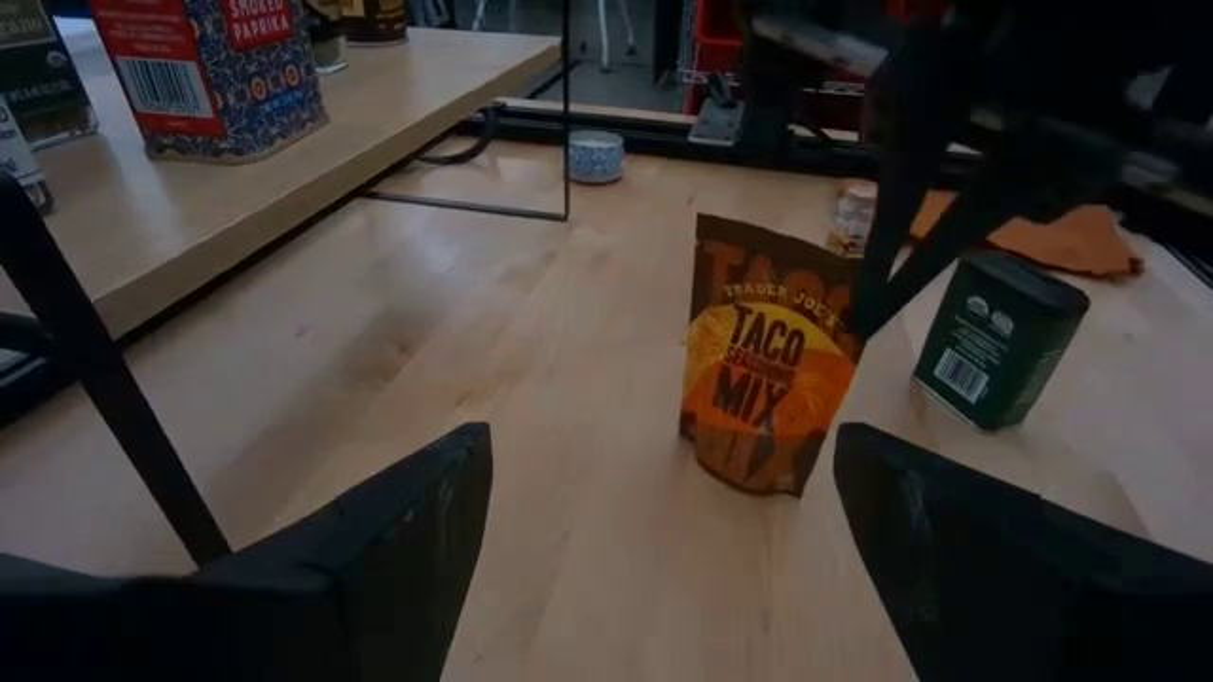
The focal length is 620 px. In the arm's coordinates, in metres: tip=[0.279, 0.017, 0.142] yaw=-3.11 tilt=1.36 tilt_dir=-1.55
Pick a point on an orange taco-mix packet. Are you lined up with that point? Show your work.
Orange taco-mix packet: pixel (772, 349)
Spot straight below the gripper: below the image
Offset right in the image ~ 0.057 m
Offset up in the image ~ 0.122 m
Image right, in the arm's axes = (cos(yaw), sin(yaw)) = (cos(-3.11), sin(-3.11)) = (-1.000, -0.032)
Image up, in the arm's axes = (-sin(yaw), cos(yaw)) = (0.032, -1.000)
Move = offset right * image right + offset up * image up = 0.057 * (-1.000, -0.032) + 0.122 * (0.032, -1.000) = (-0.053, -0.124) m
Goal = tip + move = (0.279, 0.017) + (-0.053, -0.124) = (0.226, -0.107) m
Length of the move = sqrt((-0.053)**2 + (-0.124)**2) = 0.135 m
Lined up (within 0.02 m)? 0.135 >= 0.02, so no
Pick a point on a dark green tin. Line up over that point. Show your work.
Dark green tin: pixel (1013, 311)
Spot straight below the gripper: below the image
Offset right in the image ~ 0.198 m
Offset up in the image ~ 0.189 m
Image right, in the arm's axes = (cos(yaw), sin(yaw)) = (cos(-3.11), sin(-3.11)) = (-1.000, -0.032)
Image up, in the arm's axes = (-sin(yaw), cos(yaw)) = (0.032, -1.000)
Move = offset right * image right + offset up * image up = 0.198 * (-1.000, -0.032) + 0.189 * (0.032, -1.000) = (-0.192, -0.195) m
Goal = tip + move = (0.279, 0.017) + (-0.192, -0.195) = (0.087, -0.178) m
Length of the move = sqrt((-0.192)**2 + (-0.195)**2) = 0.274 m
Lined up before moving (within 0.02 m)? 0.274 >= 0.02, so no
